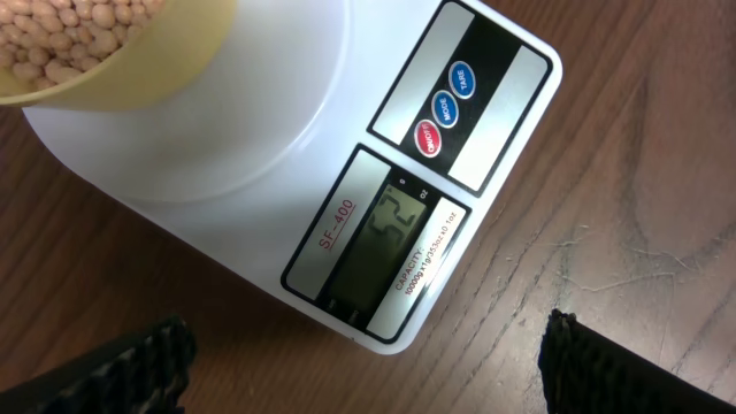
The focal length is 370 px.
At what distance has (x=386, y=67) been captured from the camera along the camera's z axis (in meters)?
0.156

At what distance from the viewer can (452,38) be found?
15.7 cm

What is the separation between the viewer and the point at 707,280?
0.167m

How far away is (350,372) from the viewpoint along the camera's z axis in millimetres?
175

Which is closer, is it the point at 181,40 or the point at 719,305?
the point at 181,40

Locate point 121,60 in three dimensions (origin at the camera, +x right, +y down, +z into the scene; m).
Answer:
(-0.068, -0.040, 0.101)

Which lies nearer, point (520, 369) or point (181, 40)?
point (181, 40)

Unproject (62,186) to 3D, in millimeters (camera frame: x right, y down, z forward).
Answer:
(-156, -11, 187)

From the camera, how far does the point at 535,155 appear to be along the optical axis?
0.571ft

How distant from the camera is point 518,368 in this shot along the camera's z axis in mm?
171

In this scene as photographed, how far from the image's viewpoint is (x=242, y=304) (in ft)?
0.587

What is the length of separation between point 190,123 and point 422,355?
0.464 feet

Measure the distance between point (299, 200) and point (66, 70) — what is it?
0.095 metres

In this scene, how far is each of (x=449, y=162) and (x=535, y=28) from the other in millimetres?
83

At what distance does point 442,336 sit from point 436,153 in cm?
8.4

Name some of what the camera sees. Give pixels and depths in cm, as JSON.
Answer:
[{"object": "bowl", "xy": [109, 75], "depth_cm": 10.3}]

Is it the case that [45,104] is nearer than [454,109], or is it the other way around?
[45,104]

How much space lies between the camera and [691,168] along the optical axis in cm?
17.0
